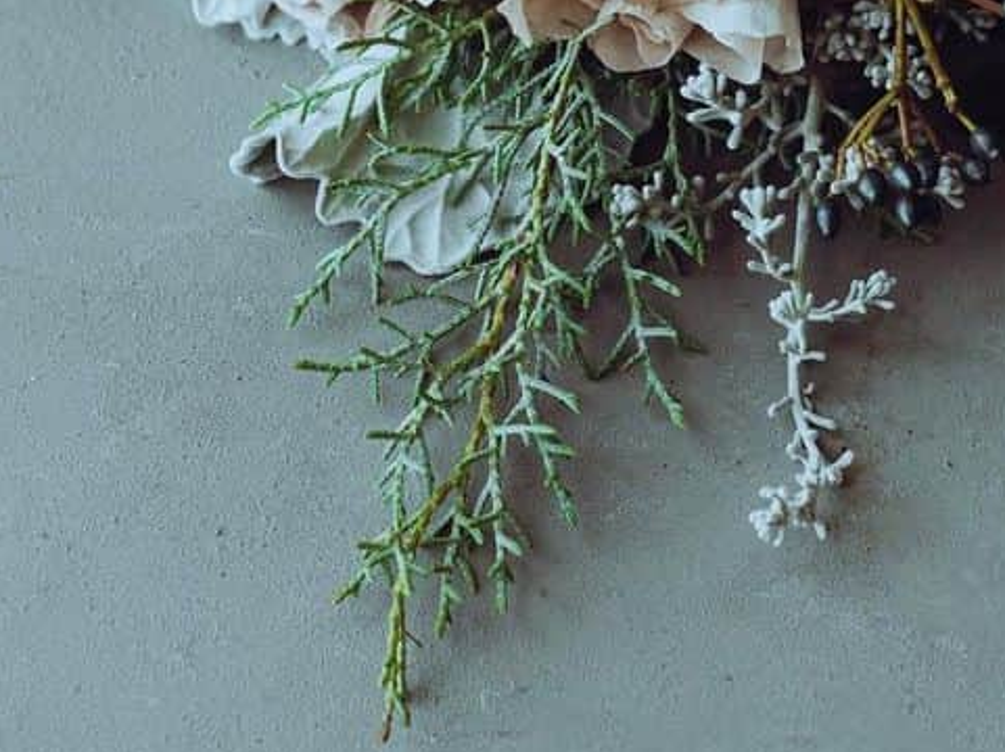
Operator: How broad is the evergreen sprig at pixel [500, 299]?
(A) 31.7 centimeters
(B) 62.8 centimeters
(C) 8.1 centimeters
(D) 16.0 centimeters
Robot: (C)
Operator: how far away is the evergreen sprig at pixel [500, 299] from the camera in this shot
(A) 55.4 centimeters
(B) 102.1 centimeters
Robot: (B)
